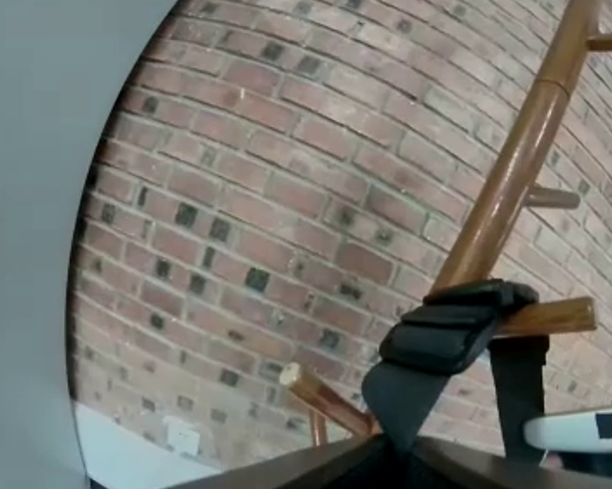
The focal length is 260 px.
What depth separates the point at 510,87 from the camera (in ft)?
1.415

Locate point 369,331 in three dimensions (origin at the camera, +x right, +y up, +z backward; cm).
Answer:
(12.4, -17.5, -50.0)

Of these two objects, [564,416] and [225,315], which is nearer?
[564,416]

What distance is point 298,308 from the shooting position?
1.695 ft

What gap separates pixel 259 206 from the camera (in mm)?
514

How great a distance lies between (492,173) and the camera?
15.4cm

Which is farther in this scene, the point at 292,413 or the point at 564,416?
the point at 292,413

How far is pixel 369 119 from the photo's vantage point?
0.479 meters

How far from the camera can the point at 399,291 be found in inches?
19.19

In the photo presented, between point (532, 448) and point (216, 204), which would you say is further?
point (216, 204)

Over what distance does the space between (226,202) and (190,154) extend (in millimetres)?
124

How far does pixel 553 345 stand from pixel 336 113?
2.441 feet

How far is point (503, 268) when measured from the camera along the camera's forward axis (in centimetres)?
45.1

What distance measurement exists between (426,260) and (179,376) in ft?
1.990

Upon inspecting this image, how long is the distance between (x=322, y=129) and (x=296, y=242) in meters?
0.213

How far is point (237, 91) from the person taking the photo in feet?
1.669

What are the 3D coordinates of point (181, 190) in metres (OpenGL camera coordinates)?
(-0.242, 0.109, -0.532)
